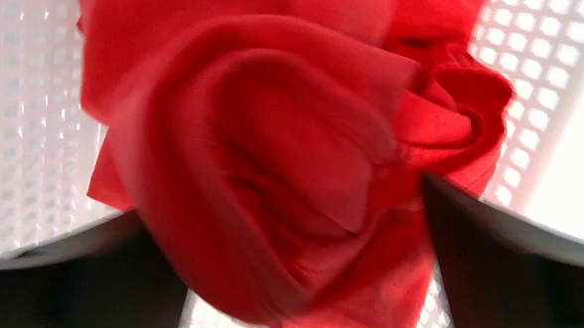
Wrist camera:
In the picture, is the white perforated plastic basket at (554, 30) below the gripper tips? No
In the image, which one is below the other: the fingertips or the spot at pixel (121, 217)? The spot at pixel (121, 217)
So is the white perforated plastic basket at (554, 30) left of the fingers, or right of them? Right
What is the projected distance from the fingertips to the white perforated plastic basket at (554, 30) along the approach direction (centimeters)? 14.8 cm
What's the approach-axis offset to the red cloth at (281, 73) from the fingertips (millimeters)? 5 mm
